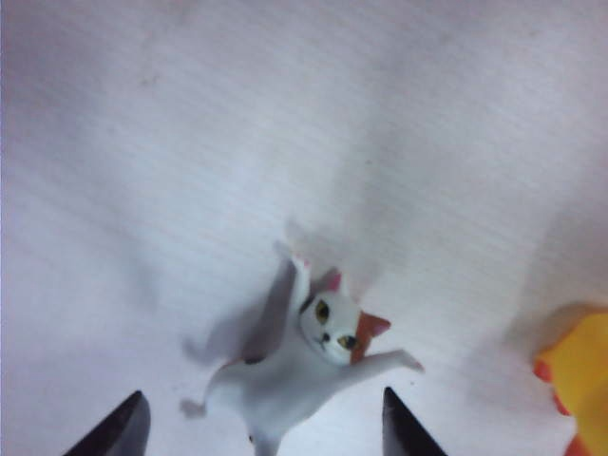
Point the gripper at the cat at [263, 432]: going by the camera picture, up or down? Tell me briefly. Down, in the camera frame.
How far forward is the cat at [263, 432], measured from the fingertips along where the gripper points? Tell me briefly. Approximately 0.7 centimetres.
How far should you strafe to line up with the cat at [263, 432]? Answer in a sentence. That's 0.3 centimetres to the left.
